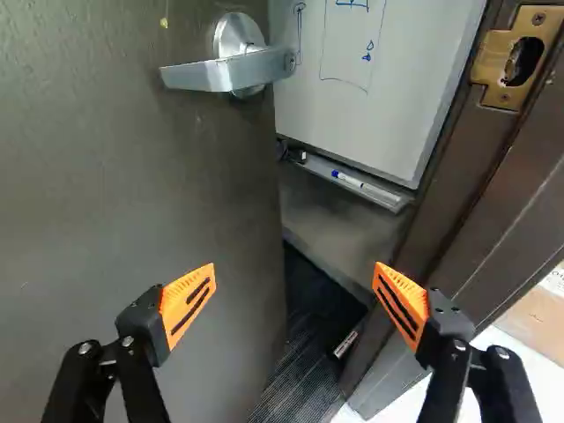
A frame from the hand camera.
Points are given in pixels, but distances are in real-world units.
**Question:** Could you work out the distance between the spot at pixel (56, 270) and the spot at pixel (350, 176)? A rough figure will do.
**Answer:** roughly 0.67 metres

**Question:** Quick one: depth of the whiteboard seen at (380, 115)? A rough figure will do.
**Answer:** 0.56 metres from the camera.

**Question:** Compared with the spot at pixel (56, 270), is the spot at pixel (107, 336) farther from the camera? (Y/N)
**Answer:** Y

**Question:** From where this photo was taken, how far away is the door seen at (132, 195)? A rough figure will do.
**Answer:** I'd say 0.19 metres.

**Question:** Looking at this photo, what's the depth of the spot at pixel (517, 69)? A rough figure will do.
**Answer:** Its depth is about 0.16 metres.

**Question:** Give me the range from the camera to the spot at pixel (350, 176). A rough figure will do.
**Answer:** Close to 0.68 metres.

